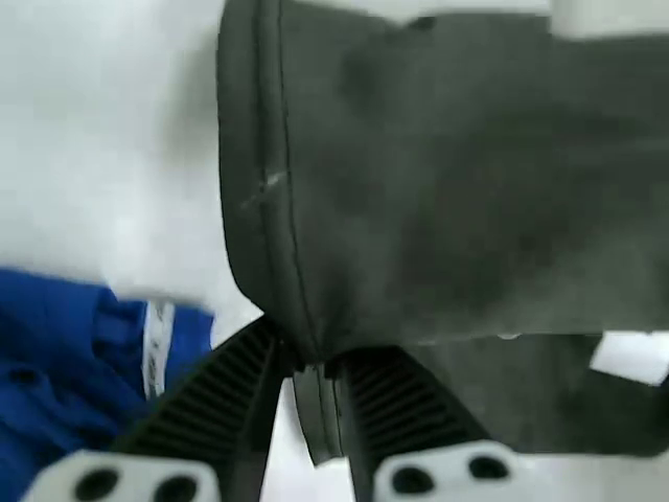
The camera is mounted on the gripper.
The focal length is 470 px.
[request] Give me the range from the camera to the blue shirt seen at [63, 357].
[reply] 19.5 cm
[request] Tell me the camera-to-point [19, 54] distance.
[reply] 17.5 cm
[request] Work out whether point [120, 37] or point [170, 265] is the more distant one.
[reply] Point [170, 265]
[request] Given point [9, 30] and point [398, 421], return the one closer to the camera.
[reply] Point [398, 421]
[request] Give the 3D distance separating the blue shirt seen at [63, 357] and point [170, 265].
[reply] 5.7 cm
